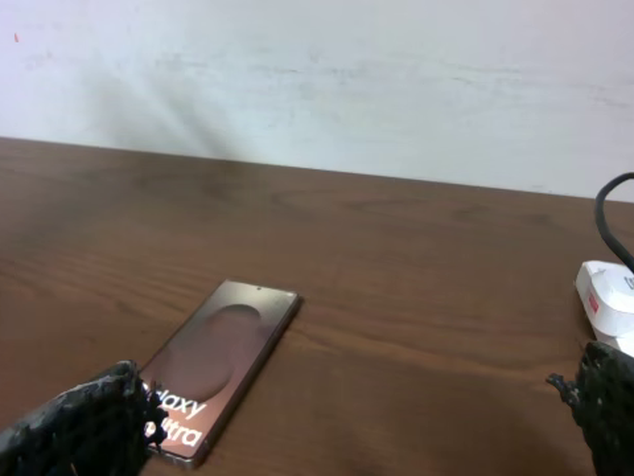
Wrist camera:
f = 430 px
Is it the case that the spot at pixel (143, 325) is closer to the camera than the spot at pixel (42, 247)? yes
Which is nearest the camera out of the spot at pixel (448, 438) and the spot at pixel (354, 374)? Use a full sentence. When the spot at pixel (448, 438) and the spot at pixel (354, 374) are compared by distance to the camera, the closer is the spot at pixel (448, 438).
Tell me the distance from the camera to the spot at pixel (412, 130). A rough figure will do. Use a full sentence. From the viewpoint of this photo, the spot at pixel (412, 130) is 22 inches away.
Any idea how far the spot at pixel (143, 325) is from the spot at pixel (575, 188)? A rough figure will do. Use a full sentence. The straight-line distance between the spot at pixel (143, 325) and the spot at pixel (575, 188) is 21 inches.
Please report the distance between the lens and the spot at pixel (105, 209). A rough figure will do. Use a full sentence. The distance between the lens and the spot at pixel (105, 209) is 22 inches.
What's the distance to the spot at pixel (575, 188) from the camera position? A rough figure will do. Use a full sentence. The photo places the spot at pixel (575, 188) at a depth of 21 inches.
